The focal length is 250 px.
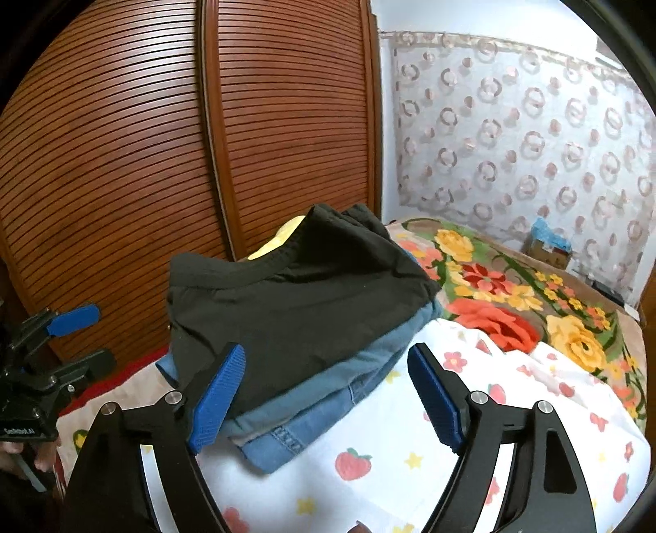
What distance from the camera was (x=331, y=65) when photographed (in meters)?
0.709

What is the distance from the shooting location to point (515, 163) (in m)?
1.163

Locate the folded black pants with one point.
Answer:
(295, 303)

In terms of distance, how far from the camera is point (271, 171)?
0.764m

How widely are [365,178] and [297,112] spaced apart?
1.595 ft

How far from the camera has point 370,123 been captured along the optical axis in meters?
0.986

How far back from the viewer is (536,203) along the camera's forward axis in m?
1.161

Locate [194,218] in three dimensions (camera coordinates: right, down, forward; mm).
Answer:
(-363, -183, 655)

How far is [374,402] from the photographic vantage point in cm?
23.0

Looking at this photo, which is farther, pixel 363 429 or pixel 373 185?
pixel 373 185

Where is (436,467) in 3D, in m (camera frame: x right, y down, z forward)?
(0.098, 0.160, 0.166)

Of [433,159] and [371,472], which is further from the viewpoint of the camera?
[433,159]

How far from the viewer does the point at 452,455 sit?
0.565 feet

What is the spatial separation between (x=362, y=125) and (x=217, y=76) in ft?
2.200

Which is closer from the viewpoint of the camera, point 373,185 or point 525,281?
point 525,281

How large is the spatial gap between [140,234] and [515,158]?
1908 mm

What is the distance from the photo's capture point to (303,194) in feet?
2.944

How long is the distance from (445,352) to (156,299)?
0.738m
